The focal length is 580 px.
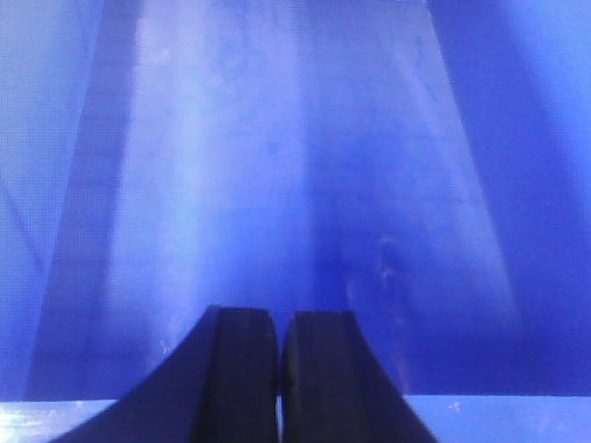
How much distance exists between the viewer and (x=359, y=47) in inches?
20.88

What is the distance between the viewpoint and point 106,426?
74mm

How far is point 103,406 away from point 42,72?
0.235 meters

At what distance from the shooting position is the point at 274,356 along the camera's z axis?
99 mm

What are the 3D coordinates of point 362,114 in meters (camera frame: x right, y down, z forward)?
(0.056, -0.089, 0.483)

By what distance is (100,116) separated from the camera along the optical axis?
432mm

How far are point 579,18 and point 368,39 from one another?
0.215 m

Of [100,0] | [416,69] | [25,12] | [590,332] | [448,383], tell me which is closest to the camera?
[25,12]

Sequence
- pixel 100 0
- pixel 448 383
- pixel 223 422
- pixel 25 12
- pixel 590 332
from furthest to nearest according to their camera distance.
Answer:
pixel 100 0 > pixel 448 383 > pixel 590 332 > pixel 25 12 > pixel 223 422

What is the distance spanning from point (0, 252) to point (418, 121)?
1.113 feet

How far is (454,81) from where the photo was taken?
0.514 m

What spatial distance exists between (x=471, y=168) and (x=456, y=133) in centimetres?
3.7

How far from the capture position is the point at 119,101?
0.443 meters

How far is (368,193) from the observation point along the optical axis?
437mm

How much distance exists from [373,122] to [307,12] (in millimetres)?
144

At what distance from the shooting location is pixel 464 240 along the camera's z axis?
0.427 m

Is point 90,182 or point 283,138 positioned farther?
point 283,138

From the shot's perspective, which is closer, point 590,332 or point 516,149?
point 590,332

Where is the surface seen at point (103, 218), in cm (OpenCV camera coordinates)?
(-12.9, -0.2, 38.5)

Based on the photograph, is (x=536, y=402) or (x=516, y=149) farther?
(x=516, y=149)

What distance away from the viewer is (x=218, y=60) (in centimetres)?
48.9

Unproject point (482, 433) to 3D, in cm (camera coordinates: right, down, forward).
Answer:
(5.7, 6.5, 18.3)

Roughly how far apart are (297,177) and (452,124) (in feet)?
0.493
